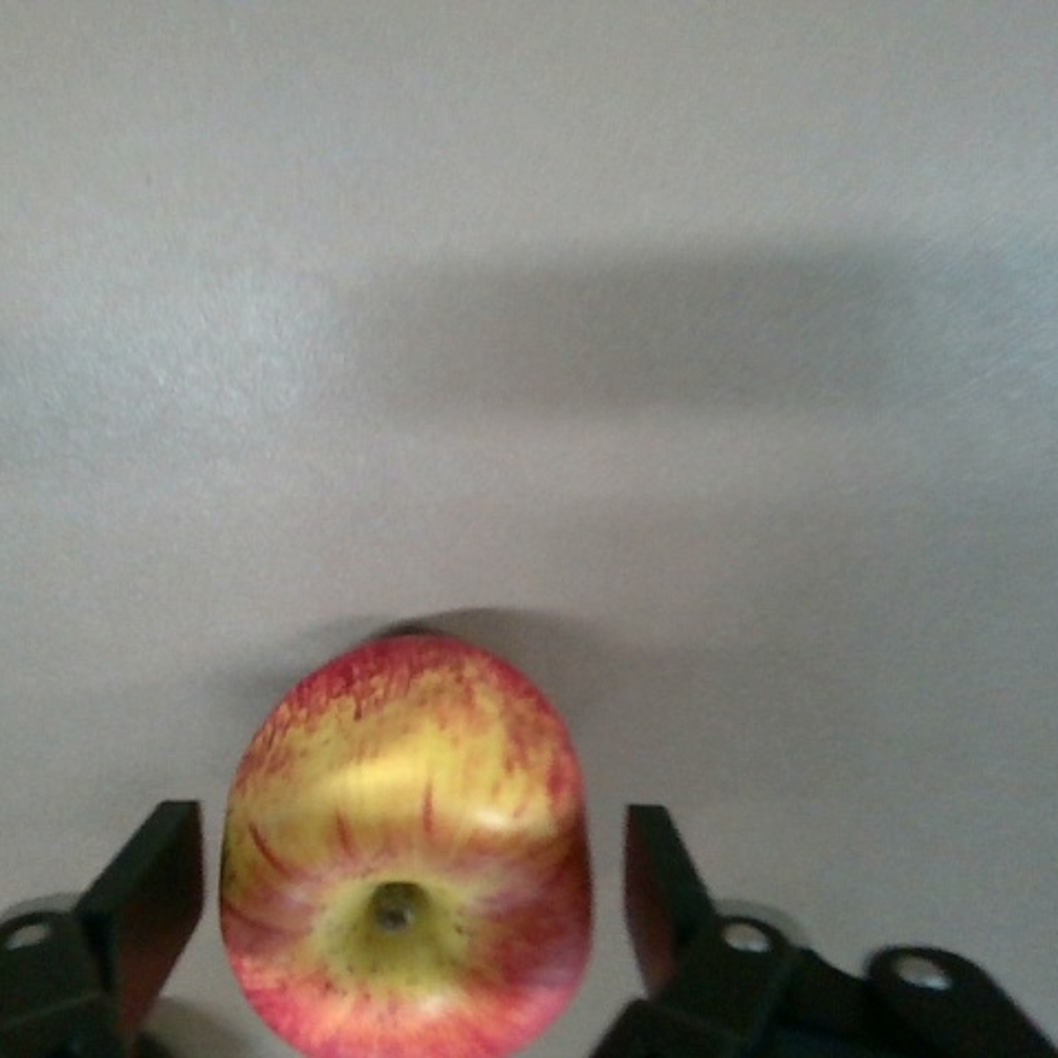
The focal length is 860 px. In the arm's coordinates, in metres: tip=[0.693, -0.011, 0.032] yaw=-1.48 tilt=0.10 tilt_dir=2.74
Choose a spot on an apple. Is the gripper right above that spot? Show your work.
Apple: at (406, 849)
Going straight down, the gripper lands at: (411, 861)
Offset right in the image ≈ 0.004 m
Offset up in the image ≈ 0.019 m
Image right, in the arm's axes = (cos(yaw), sin(yaw)) = (cos(-1.48), sin(-1.48)) = (0.091, -0.996)
Image up, in the arm's axes = (-sin(yaw), cos(yaw)) = (0.996, 0.091)
Move = offset right · image right + offset up · image up = 0.004 · (0.091, -0.996) + 0.019 · (0.996, 0.091) = (0.019, -0.002) m
Goal = tip + move = (0.693, -0.011) + (0.019, -0.002) = (0.712, -0.013) m
Distance to move = √(0.019² + (-0.002)²) = 0.019 m
Lined up (within 0.02 m)? 0.019 < 0.02, so yes
